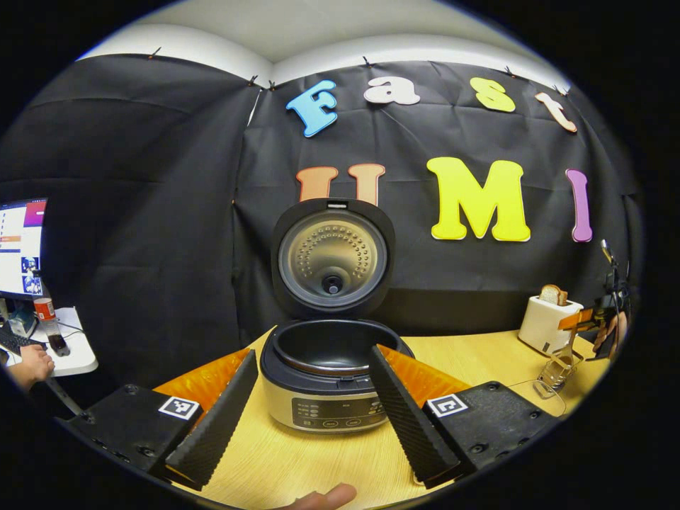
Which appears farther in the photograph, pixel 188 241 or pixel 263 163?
pixel 263 163

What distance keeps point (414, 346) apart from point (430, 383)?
0.569 meters

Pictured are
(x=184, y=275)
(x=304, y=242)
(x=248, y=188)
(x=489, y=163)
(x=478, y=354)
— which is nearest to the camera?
(x=304, y=242)

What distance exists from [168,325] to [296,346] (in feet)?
1.958

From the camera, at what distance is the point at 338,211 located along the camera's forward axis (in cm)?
34.6

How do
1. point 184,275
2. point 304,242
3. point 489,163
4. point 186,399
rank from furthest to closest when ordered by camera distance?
point 184,275, point 489,163, point 304,242, point 186,399

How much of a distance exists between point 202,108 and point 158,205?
1.729 ft

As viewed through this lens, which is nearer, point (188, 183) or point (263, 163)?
point (188, 183)

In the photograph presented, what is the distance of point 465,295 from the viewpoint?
1.957 feet

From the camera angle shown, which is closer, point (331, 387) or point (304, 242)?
point (331, 387)

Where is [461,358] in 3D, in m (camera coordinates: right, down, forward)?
(0.327, 0.301, 0.470)

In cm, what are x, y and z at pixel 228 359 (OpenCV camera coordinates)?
(-6.9, 7.6, 11.5)

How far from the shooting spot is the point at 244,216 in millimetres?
781

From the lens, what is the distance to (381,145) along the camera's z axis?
687mm

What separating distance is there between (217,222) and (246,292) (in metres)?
0.330

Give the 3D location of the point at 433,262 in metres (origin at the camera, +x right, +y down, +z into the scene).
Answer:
(0.277, 0.024, 0.622)

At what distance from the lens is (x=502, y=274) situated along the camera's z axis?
549 mm

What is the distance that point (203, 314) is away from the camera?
69.4 cm

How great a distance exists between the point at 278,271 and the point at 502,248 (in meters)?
0.620

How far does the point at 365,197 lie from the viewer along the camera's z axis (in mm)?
698

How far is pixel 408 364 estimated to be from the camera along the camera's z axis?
0.381 ft

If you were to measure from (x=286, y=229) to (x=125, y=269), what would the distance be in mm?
653

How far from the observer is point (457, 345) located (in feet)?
1.821
